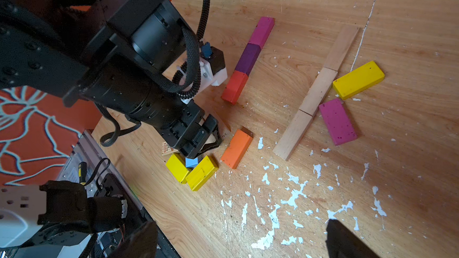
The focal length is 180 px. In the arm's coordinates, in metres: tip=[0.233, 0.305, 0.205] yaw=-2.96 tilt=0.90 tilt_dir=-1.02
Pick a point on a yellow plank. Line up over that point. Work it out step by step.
Yellow plank: at (358, 79)
Going straight down, the gripper lands at: (297, 211)
Offset right in the picture ≈ 0.107 m
Offset up in the picture ≈ 0.171 m
Picture right, in the arm's axes = (cos(yaw), sin(yaw)) = (cos(-2.96), sin(-2.96)) = (-0.984, -0.181)
Picture up, in the arm's axes = (-sin(yaw), cos(yaw)) = (0.181, -0.984)
Move = offset right × picture right + offset up × picture up = 0.107 × (-0.984, -0.181) + 0.171 × (0.181, -0.984) = (-0.074, -0.188) m
New position = tip + move = (0.233, 0.305) + (-0.074, -0.188) = (0.159, 0.117) m
Distance to move = √((-0.074)² + (-0.188)²) = 0.202 m
Already lined up (within 0.02 m)? 0.202 ≥ 0.02, so no
